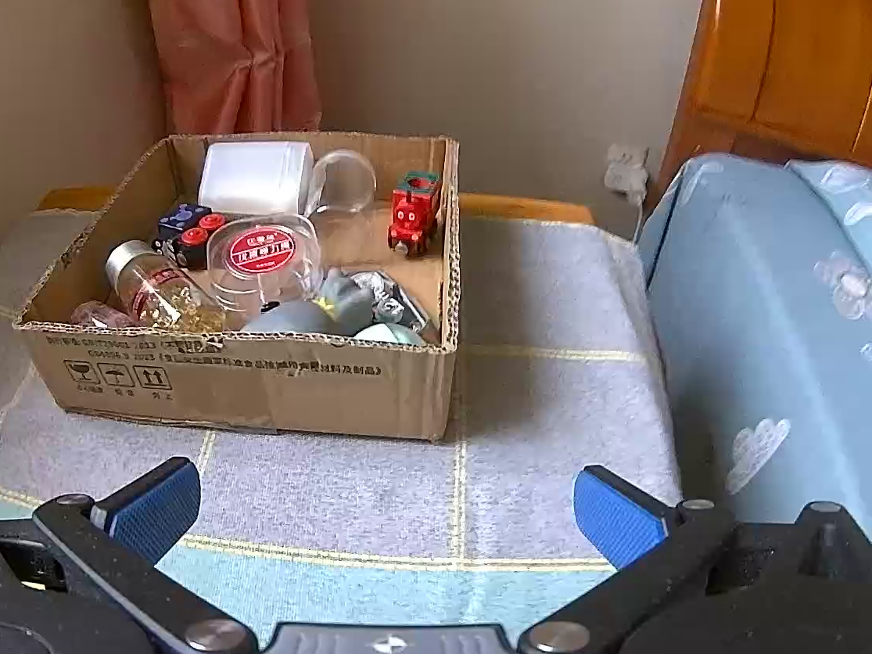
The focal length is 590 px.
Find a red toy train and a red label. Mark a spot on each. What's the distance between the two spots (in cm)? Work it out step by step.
Red toy train: at (415, 203), depth ≈ 40.8 cm
Red label: at (263, 249), depth ≈ 36.8 cm
Difference across the image ≈ 10.7 cm
Depth difference = 40.8 − 36.8 = 4.0 cm
Straight-line distance = √(difference across the image² + depth difference²) = √(10.7² + 4.0²) = 11.4 cm
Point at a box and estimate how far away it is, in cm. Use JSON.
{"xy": [233, 379], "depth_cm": 30.3}
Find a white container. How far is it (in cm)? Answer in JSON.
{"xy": [250, 177], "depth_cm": 43.9}
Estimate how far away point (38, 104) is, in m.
0.57
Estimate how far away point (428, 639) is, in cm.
5.8
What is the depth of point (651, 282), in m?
1.02
